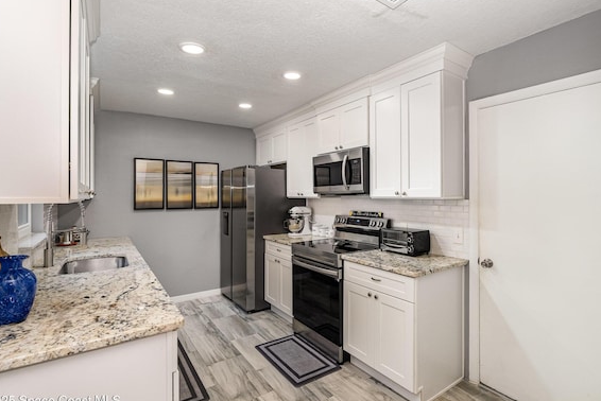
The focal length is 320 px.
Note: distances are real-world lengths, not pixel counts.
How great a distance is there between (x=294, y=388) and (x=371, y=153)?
6.60 ft

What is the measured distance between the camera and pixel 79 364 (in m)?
1.13

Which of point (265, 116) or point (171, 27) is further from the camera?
point (265, 116)

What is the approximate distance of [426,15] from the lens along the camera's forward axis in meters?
1.80

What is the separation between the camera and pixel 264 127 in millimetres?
4651

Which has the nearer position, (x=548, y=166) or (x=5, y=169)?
(x=5, y=169)

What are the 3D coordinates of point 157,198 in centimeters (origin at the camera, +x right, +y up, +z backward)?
(-187, 3, -429)

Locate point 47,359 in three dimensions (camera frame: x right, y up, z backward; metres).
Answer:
(-0.80, -0.50, -1.05)

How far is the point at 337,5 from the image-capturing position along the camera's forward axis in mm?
1730

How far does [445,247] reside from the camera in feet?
8.43

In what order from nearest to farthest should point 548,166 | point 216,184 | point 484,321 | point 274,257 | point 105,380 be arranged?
point 105,380 < point 548,166 < point 484,321 < point 274,257 < point 216,184

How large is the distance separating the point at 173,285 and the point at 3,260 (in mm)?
3348

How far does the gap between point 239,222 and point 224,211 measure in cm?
49

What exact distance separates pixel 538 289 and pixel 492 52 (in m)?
1.69

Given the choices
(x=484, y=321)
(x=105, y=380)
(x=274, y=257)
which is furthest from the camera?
(x=274, y=257)

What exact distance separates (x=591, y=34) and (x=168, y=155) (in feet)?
14.2

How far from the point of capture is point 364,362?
2.53m

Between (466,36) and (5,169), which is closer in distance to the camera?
(5,169)

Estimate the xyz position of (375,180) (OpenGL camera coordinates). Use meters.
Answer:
(0.67, 0.18, -2.81)

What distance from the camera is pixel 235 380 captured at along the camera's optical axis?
8.39 feet

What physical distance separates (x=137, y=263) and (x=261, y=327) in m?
1.66

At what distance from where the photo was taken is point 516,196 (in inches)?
83.8

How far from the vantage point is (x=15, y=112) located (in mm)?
918
